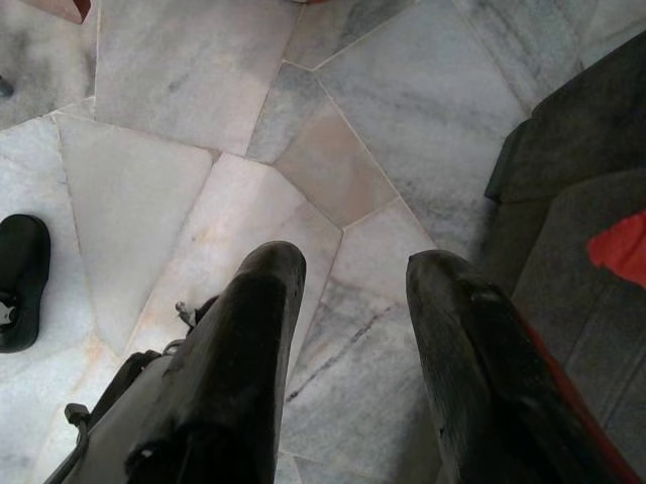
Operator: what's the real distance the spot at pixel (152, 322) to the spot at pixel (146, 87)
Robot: My estimate is 14.3 in.
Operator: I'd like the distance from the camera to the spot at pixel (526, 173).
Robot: Estimated at 22.7 in.
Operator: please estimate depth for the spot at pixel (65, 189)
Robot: Around 23.8 in.
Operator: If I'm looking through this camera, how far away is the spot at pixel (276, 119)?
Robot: Estimated at 25.9 in.
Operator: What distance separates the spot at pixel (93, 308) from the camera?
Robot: 24.1 in or so.
